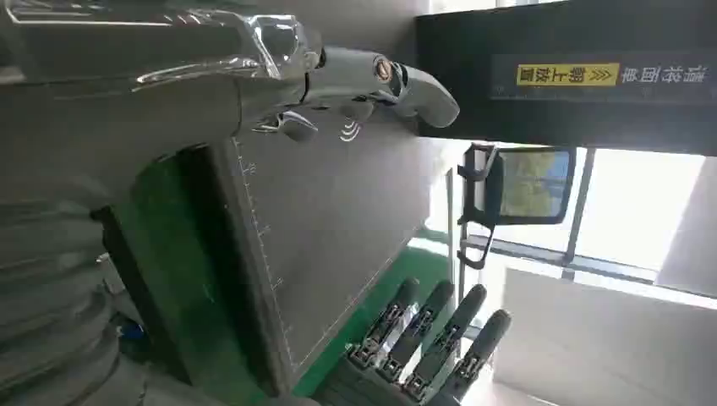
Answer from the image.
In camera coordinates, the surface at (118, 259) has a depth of 217 mm.
